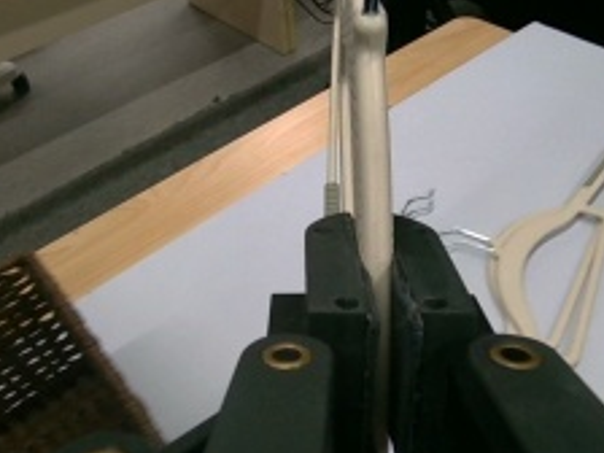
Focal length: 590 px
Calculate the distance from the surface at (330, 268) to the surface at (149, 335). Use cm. Approx. 36.8 centimeters.
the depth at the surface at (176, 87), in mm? Approx. 1793 millimeters.
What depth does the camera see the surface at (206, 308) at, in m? Approx. 0.445 meters.
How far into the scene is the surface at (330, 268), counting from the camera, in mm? Approx. 91 millimeters.
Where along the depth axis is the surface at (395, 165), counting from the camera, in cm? Approx. 54.2 centimeters.
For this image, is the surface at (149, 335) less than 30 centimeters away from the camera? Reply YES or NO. NO.
